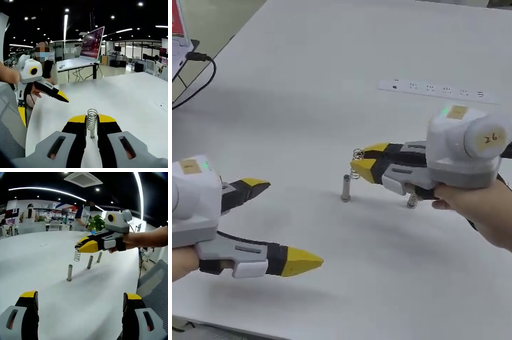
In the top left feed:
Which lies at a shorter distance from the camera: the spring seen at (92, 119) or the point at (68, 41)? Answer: The spring seen at (92, 119) is in front.
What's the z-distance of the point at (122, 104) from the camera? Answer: 29.3 cm or so.
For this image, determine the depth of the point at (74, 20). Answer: Depth: 276.7 cm.
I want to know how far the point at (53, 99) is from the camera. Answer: About 35.6 cm from the camera.
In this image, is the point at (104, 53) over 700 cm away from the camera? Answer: no
